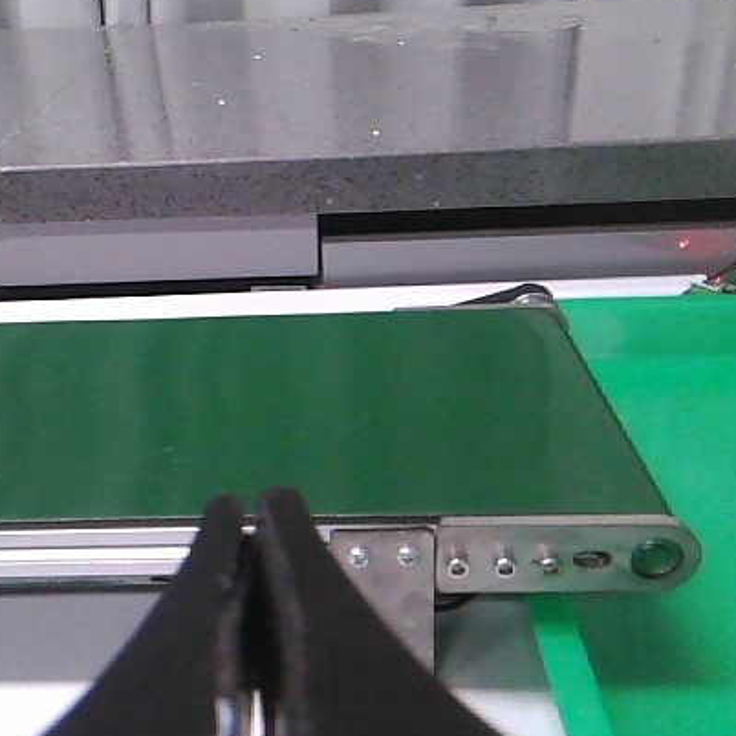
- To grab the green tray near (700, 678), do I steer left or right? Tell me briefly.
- My answer: right.
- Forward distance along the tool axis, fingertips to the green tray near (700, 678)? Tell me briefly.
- Roughly 6.0 in.
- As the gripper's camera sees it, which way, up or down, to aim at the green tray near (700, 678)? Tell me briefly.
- The answer is down.
